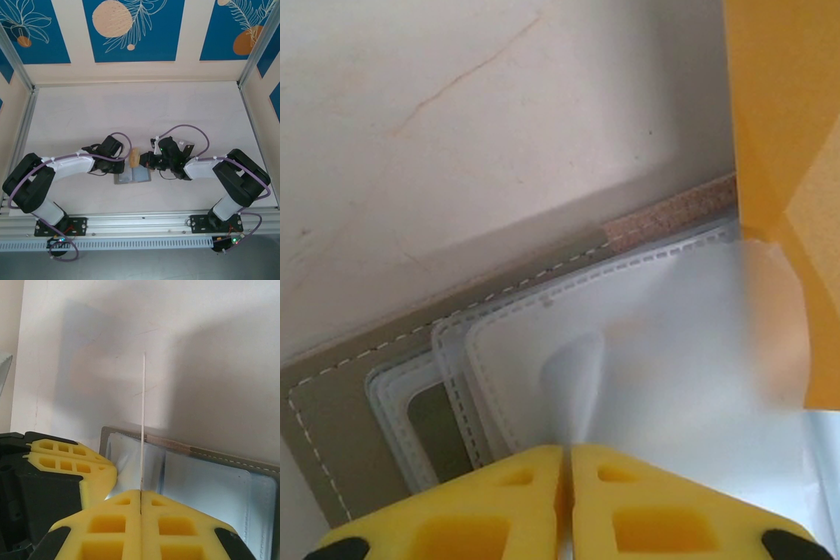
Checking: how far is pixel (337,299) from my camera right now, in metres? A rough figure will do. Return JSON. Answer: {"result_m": 0.09}
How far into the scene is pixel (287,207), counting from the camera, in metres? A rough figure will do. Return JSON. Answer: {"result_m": 0.08}
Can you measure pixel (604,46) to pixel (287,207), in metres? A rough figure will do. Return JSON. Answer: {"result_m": 0.06}
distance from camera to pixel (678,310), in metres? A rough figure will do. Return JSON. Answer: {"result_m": 0.09}
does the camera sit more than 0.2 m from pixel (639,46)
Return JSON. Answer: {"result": false}
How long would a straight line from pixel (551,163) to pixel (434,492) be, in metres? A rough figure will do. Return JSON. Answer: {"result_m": 0.05}
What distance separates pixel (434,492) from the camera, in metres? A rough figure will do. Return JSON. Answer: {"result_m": 0.07}
